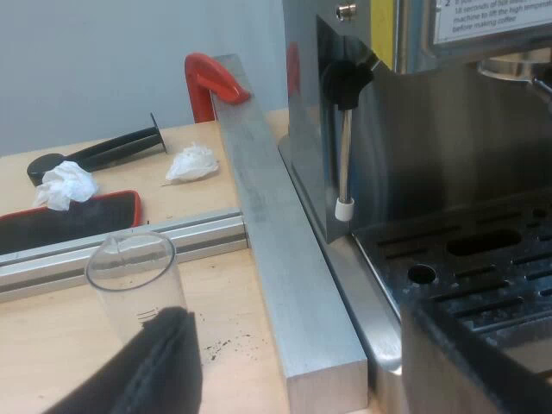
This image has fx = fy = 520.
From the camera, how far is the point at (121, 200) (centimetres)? 54
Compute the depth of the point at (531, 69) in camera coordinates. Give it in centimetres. 27
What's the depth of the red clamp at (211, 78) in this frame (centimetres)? 64
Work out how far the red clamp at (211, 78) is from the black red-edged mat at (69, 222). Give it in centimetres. 24
